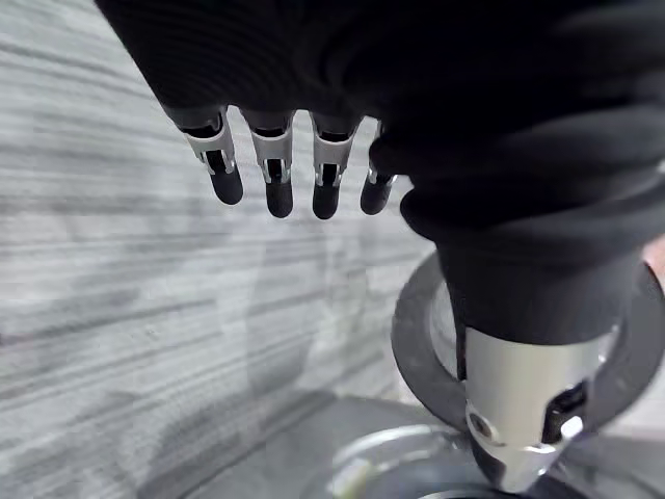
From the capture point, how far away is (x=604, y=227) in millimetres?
51

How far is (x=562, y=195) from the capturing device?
2.01 inches

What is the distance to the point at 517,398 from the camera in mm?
88

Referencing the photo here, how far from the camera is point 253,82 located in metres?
0.066

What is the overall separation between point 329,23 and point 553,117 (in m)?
0.036

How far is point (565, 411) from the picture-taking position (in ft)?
0.286

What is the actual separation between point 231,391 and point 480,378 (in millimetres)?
637

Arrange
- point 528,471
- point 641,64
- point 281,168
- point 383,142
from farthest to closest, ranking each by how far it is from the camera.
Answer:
point 281,168 > point 528,471 > point 383,142 > point 641,64

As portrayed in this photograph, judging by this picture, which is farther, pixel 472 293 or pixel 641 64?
pixel 472 293

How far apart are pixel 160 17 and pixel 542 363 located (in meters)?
0.106

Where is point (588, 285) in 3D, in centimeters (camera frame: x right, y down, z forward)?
(4.7, 0.5, 6.0)

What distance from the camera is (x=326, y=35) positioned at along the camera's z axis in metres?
0.050

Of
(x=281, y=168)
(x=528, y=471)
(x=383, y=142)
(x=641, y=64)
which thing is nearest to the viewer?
(x=641, y=64)

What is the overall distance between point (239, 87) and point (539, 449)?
0.135 m

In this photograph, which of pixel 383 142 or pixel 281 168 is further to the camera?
pixel 281 168

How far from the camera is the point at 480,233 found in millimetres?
58

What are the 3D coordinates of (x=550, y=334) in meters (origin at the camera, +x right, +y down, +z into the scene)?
(0.046, 0.016, 0.070)

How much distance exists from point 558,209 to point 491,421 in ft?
0.251

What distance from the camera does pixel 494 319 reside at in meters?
0.074

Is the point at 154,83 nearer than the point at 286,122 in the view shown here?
Yes

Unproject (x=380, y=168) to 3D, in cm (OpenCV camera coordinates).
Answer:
(0.8, -1.9, 6.6)

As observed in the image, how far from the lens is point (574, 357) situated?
0.074 metres

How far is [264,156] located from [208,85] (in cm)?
7.9
